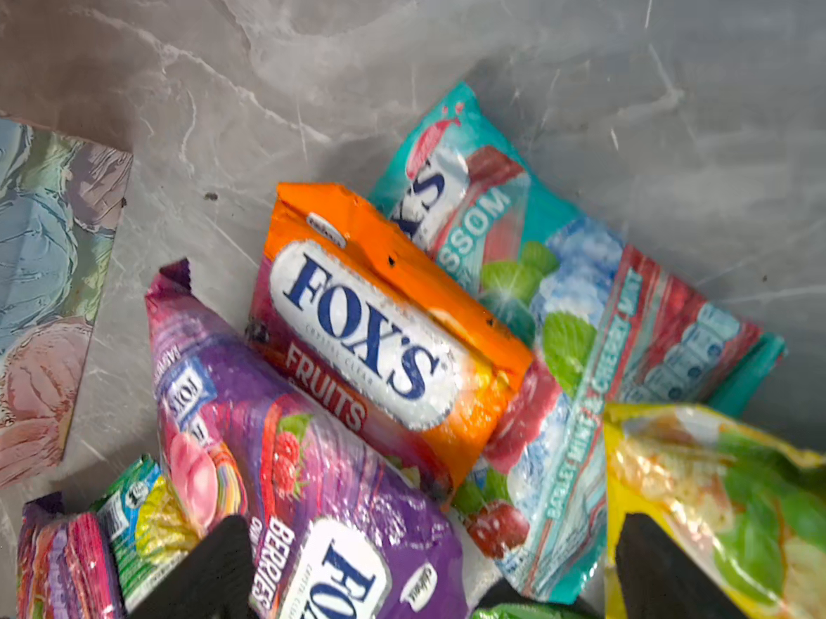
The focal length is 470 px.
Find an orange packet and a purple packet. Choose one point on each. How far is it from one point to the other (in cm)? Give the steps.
Orange packet: at (372, 329), depth ≈ 18.1 cm
Purple packet: at (358, 555), depth ≈ 16.2 cm
Offset across the image ≈ 7.0 cm
Depth offset = 18.1 - 16.2 = 1.9 cm
Distance = √(offset across the image² + depth offset²) = √(7.0² + 1.9²) = 7.3 cm
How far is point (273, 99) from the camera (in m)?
0.267
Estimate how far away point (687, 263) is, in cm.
17.9
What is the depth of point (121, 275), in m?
0.312
